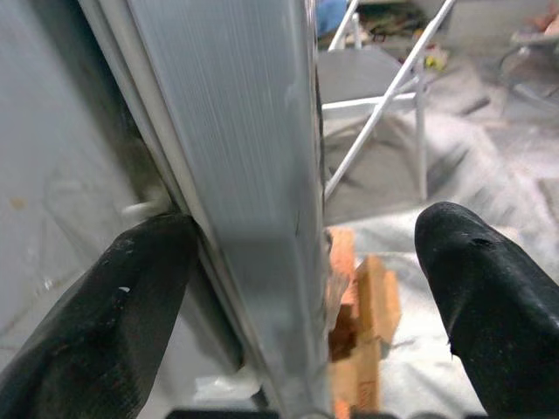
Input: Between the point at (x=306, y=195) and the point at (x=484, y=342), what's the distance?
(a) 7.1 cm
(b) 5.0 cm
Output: b
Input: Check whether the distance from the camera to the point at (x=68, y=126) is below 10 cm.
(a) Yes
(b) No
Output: a
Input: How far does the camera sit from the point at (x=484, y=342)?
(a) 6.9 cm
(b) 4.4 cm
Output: a
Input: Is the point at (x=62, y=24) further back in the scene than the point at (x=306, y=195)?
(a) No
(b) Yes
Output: a
